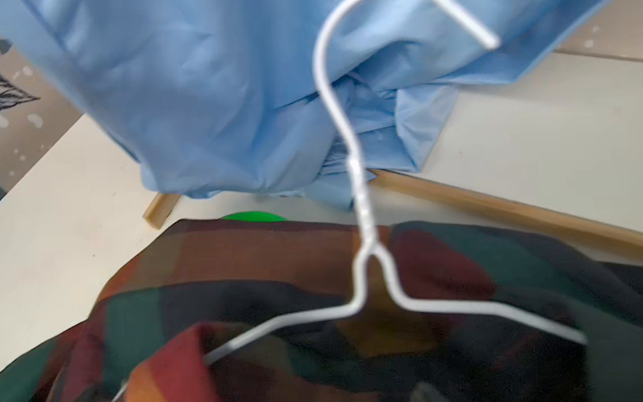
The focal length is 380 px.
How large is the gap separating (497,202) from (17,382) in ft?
1.326

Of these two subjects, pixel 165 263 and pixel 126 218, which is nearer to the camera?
pixel 165 263

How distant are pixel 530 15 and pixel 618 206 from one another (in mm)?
184

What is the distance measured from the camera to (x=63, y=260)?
41.8cm

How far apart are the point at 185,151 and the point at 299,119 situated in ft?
0.465

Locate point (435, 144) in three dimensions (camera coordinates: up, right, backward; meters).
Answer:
(0.058, 0.120, -0.442)

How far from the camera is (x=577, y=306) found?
144 mm

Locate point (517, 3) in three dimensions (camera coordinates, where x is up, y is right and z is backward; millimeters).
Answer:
(128, 132, -286)

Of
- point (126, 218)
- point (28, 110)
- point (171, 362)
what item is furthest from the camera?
point (28, 110)

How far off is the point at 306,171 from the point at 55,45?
0.227 m

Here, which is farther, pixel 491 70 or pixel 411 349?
pixel 491 70

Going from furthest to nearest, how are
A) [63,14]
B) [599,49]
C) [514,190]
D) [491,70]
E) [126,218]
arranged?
[599,49] > [126,218] > [514,190] > [491,70] > [63,14]

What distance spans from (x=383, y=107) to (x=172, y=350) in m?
0.335

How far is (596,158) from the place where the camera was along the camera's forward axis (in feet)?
1.342

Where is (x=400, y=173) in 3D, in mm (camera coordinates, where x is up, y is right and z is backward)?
(28, 79, -422)

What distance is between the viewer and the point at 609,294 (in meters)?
0.191

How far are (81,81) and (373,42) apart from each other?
0.674 ft

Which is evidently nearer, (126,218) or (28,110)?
(126,218)

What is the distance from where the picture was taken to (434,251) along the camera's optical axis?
19.7 cm

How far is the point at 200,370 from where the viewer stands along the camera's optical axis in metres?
0.138

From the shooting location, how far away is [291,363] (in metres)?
0.182

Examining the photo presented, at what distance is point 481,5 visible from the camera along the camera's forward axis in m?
0.289

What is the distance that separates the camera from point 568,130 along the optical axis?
16.95 inches
